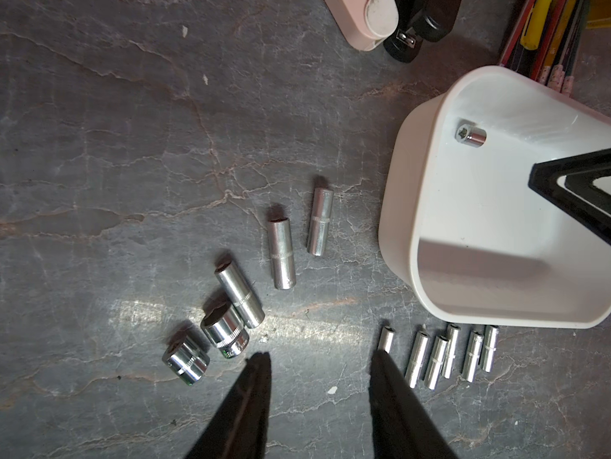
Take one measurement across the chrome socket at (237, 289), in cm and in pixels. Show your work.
True span: about 5.1 cm
Opposite edges: (221, 263), (259, 324)
Span in the image = sqrt((259 - 221)^2 + (324 - 263)^2) = 72 px
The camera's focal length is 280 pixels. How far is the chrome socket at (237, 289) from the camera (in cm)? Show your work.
Distance from the camera = focal length * true span / span in the image = 280 * 5.1 / 72 = 19.8 cm
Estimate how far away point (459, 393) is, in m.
0.299
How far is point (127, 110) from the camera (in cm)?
17.8
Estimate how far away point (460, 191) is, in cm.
26.6
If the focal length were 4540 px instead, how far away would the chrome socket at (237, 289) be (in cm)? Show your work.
Distance from the camera = focal length * true span / span in the image = 4540 * 5.1 / 72 = 321.6 cm
